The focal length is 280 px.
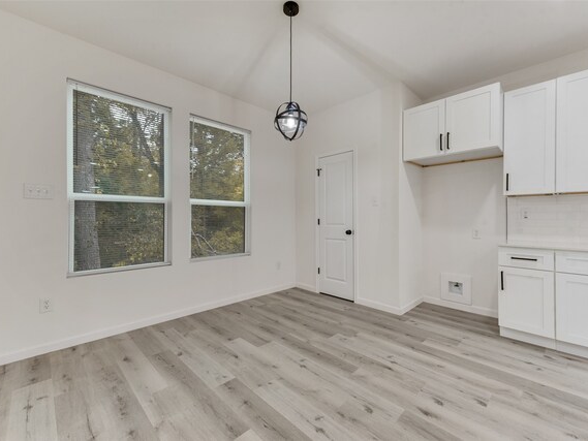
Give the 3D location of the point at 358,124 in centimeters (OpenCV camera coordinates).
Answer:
(89, -132, 382)

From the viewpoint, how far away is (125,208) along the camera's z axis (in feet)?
9.66

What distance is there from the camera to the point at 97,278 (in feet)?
8.98

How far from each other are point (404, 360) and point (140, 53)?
3816 mm

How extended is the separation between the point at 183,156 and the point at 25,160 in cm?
136

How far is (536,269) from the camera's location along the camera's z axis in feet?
8.27

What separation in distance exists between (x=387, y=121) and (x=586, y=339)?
2845 millimetres

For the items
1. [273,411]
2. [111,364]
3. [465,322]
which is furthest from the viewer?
[465,322]

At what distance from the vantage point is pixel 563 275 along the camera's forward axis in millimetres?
2388

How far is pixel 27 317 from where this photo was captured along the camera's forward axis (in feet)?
7.84

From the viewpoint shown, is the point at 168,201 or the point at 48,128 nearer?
the point at 48,128

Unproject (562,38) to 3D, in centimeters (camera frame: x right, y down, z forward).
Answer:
(246, -167, 250)

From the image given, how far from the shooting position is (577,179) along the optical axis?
2.46 m

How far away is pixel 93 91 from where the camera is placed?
2775 mm

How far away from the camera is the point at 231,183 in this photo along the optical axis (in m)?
3.88

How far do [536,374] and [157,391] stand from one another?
109 inches

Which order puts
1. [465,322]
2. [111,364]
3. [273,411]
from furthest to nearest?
[465,322] > [111,364] > [273,411]

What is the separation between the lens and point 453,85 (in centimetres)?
339

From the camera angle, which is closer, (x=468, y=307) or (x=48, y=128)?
(x=48, y=128)

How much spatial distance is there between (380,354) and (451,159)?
243 cm

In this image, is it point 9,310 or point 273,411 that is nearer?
point 273,411

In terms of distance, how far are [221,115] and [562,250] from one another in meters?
3.92

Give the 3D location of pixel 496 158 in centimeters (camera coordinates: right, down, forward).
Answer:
(234, -72, 317)
